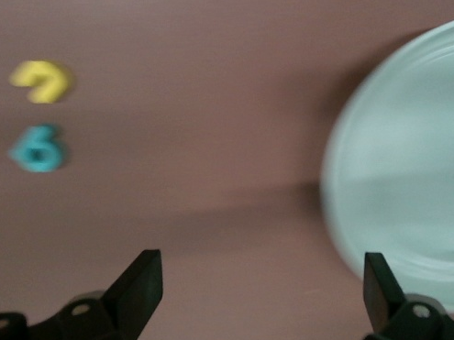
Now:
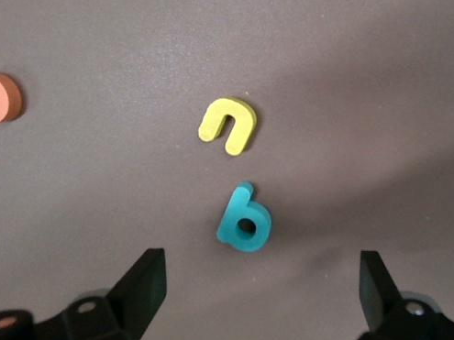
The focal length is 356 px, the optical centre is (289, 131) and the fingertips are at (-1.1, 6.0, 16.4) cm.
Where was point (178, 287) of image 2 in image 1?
out of view
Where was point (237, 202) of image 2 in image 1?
[34, 135]
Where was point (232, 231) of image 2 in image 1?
[22, 154]
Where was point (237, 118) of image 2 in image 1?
[50, 79]
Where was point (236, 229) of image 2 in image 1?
[26, 153]
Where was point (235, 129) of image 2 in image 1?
[46, 86]
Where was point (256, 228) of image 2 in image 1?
[45, 157]
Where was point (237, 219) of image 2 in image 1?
[29, 147]
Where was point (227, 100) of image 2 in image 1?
[44, 64]
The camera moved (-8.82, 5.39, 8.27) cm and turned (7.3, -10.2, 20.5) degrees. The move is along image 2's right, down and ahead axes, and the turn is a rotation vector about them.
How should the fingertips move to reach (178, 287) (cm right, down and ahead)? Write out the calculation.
In image 1: out of view, so can't triangulate
Depth by eye ≈ 19.6 cm
Right of the camera = (x − centre x) × depth / focal length = (178 − 289) × 19.6 / 356 = -6.1 cm
Down from the camera = (y − centre y) × depth / focal length = (287 − 131) × 19.6 / 356 = 8.6 cm
Offset = (right, down, depth) − fingertips = (-6.1, 8.6, 19.6) − (-1.1, 6.0, 16.4) = (-5.0, 2.6, 3.2) cm
If I closed now, would that point be between the fingertips? no
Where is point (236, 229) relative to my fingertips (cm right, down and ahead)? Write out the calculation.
In image 1: (26, 153)
Lens distortion: small
Corrected for the turn = (26, 153) rotated by (-7.3, 10.2, -20.5) degrees = (136, 268)
Parallax in x = 136 − 236 = -100 px
Pixels from centre = 136 − 289 = -153 px
Depth = (focal length × move right − pixels from centre × move ahead) / parallax = (356 × (-8.82) − (-153) × 8.27) / (-100) = (-3139.92 − (-1265.31)) / (-100) = -1874.61 / (-100) = 18.7 cm
Right of the camera = (x − centre x) × depth / focal length = (236 − 289) × 18.7 / 356 = -2.8 cm
Down from the camera = (y − centre y) × depth / focal length = (229 − 131) × 18.7 / 356 = 5.1 cm
Offset = (right, down, depth) − fingertips = (-2.8, 5.1, 18.7) − (-1.1, 6.0, 16.4) = (-1.7, -0.9, 2.3) cm
If I closed now, would that point be between the fingertips? no
